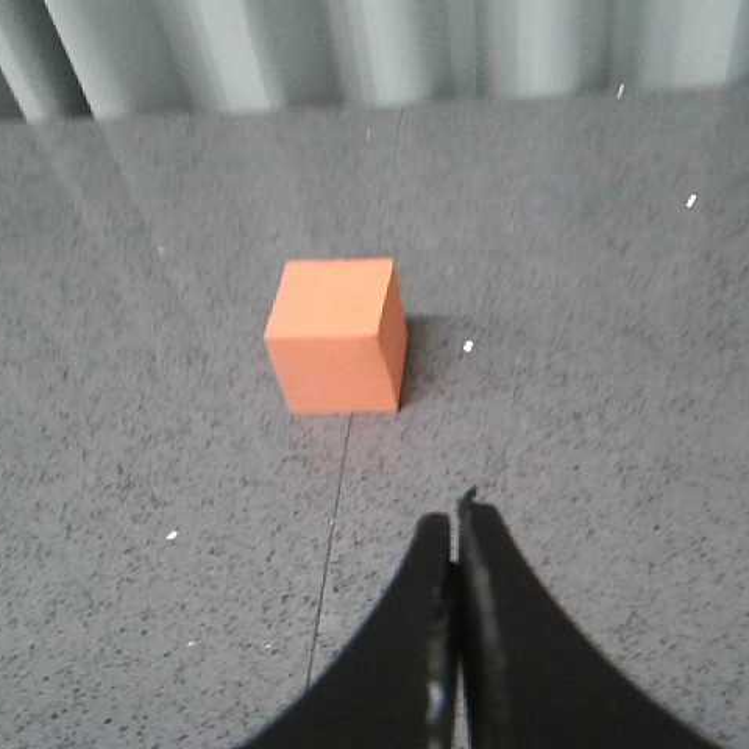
The side offset from the fingertips to the orange cube seen at (334, 336) works out to 6.0 cm to the left.
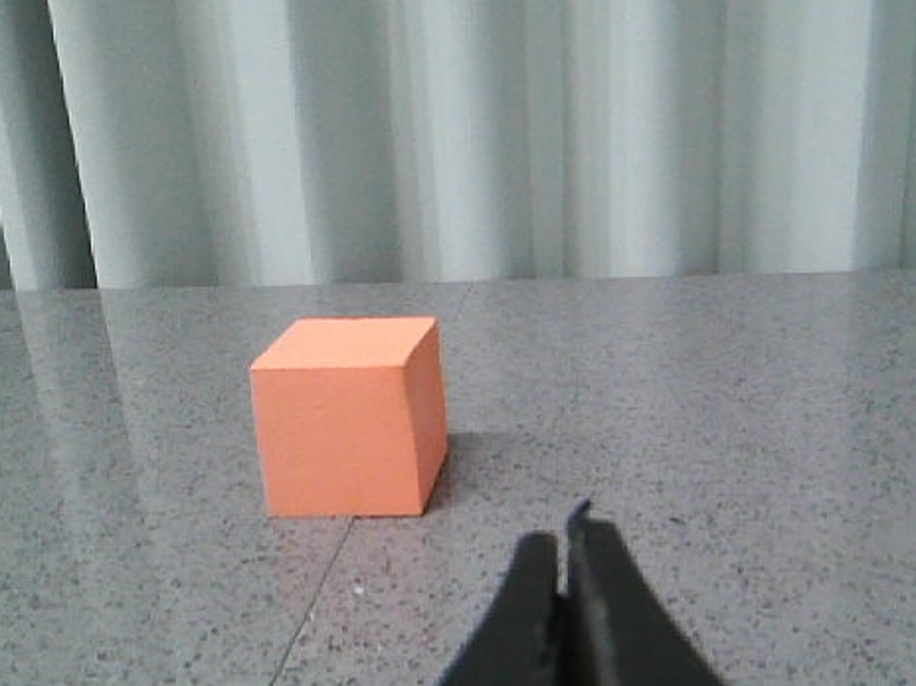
The side offset from the fingertips to the orange cube seen at (345, 390) works out to 8.1 cm to the left.
